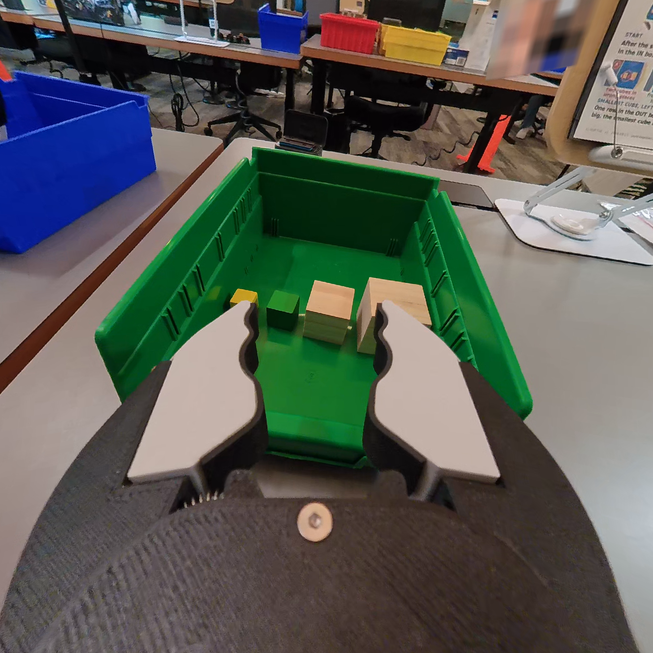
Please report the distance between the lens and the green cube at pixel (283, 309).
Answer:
26.3 centimeters
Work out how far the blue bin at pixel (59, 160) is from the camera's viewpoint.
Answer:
31.9 centimeters
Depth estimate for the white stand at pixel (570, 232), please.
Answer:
49.7 centimeters
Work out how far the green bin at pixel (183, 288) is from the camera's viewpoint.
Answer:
20.0 centimeters
